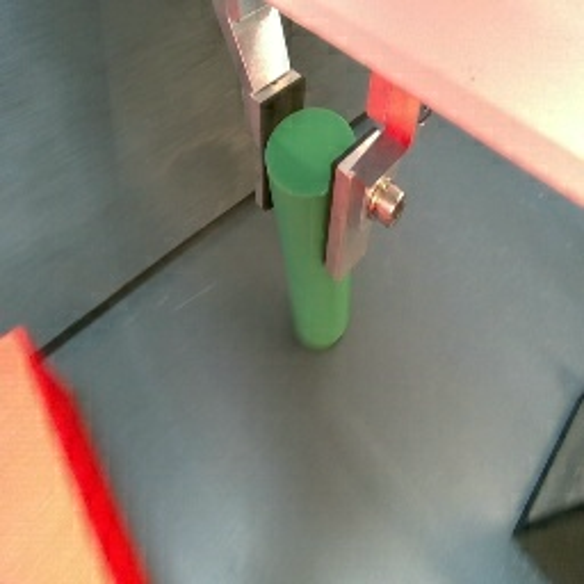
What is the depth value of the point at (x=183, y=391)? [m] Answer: It's roughly 0.193 metres from the lens.
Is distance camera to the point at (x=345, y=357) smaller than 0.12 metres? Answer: no
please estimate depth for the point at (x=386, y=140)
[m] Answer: Estimated at 0.109 metres.
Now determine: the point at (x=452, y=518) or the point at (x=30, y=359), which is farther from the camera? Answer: My answer is the point at (x=452, y=518).
